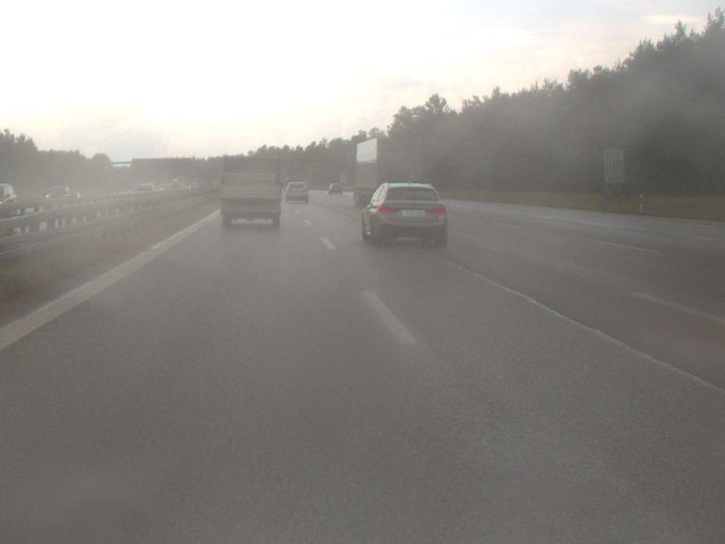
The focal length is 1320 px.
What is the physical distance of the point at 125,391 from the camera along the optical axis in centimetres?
942

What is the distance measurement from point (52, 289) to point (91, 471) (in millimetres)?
11562

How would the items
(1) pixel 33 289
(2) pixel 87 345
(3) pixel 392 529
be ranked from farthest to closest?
(1) pixel 33 289 > (2) pixel 87 345 > (3) pixel 392 529

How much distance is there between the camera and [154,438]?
7963mm

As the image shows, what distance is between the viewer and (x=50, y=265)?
20.4 meters

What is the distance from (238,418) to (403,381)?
195cm

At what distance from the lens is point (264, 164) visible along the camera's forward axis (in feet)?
147

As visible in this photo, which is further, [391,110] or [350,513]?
[391,110]

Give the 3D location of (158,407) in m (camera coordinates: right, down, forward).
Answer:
(-1.36, 0.86, 8.78)

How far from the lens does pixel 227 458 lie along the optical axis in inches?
285

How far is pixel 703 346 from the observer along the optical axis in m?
12.5

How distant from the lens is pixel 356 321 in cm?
1437

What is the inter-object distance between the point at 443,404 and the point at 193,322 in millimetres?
5638

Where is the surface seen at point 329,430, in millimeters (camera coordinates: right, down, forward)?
(-209, 922, 8166)

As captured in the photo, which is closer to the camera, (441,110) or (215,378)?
(215,378)

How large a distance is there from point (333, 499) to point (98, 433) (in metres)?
2.02

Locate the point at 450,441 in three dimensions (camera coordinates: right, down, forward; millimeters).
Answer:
(519, 956, 7942)

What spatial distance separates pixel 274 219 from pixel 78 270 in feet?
69.4

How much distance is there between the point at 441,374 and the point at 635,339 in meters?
3.65

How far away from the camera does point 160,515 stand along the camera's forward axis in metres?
6.06

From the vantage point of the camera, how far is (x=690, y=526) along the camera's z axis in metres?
6.00

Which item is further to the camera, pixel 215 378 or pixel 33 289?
pixel 33 289

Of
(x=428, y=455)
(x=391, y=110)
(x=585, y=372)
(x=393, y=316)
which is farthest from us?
(x=391, y=110)
